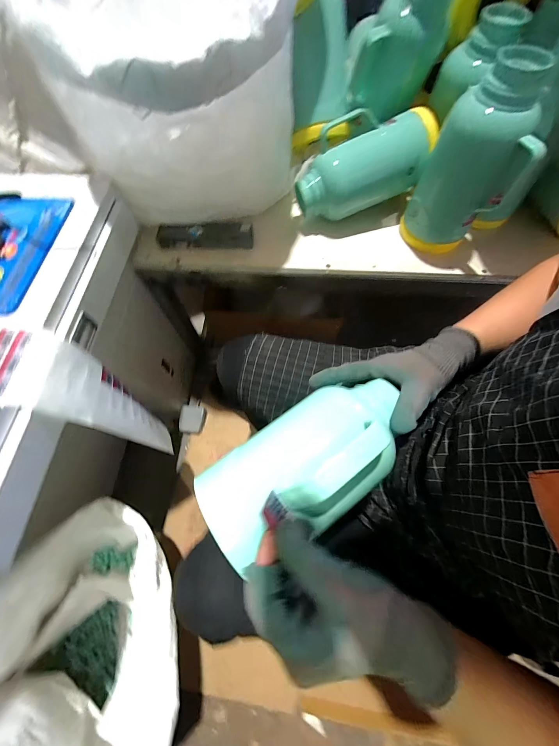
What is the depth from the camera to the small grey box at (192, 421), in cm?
87.0
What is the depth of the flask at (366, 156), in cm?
57.7
